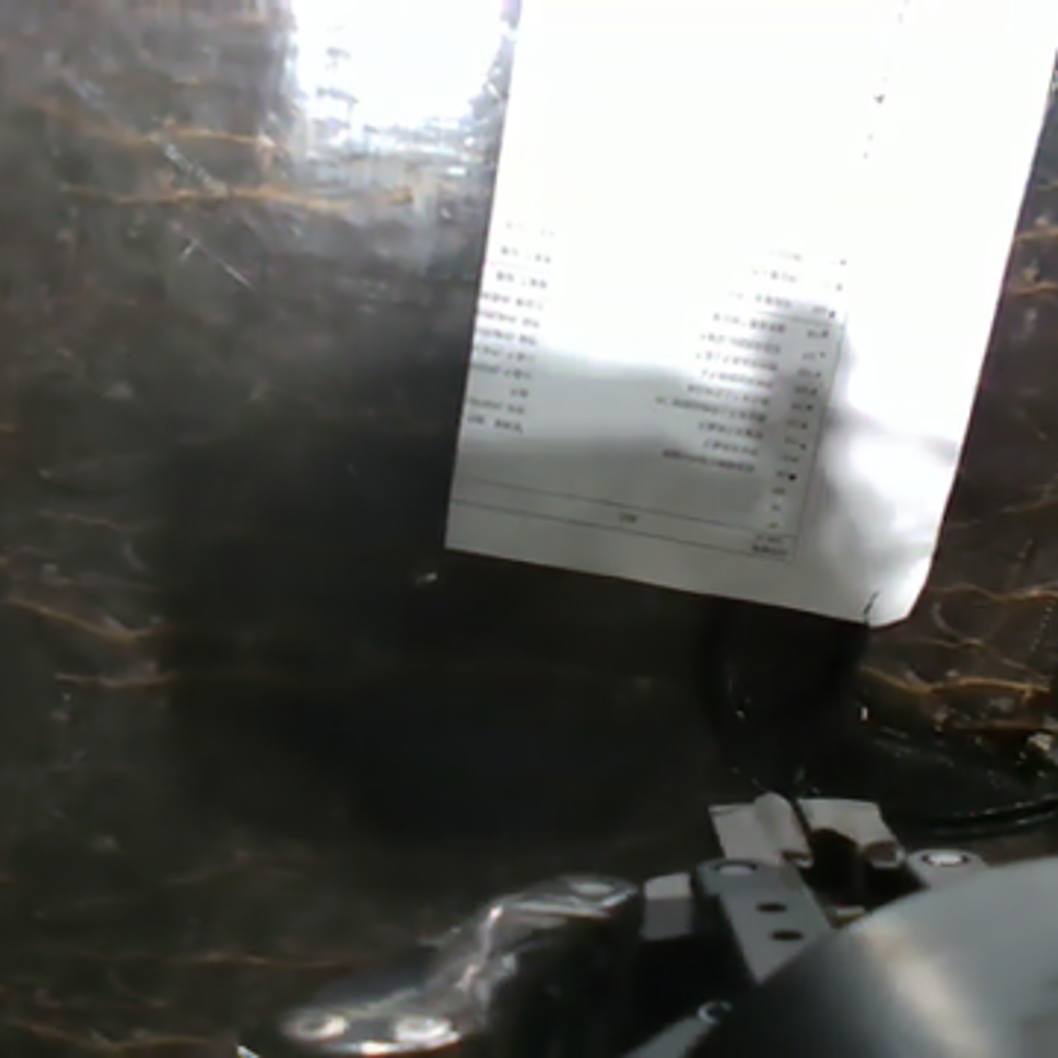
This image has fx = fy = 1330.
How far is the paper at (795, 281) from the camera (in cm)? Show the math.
Physical size ~ 15.2 cm
Endpoints: (491, 228), (992, 316)
Size in pixels = sqrt((992 - 491)**2 + (316 - 228)**2) = 509 px
Depth = focal length * physical size / size in pixels = 1330 * 15.2 / 509 = 39.7 cm
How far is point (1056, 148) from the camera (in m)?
0.40
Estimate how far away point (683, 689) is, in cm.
43.3
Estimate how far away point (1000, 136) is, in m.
0.39
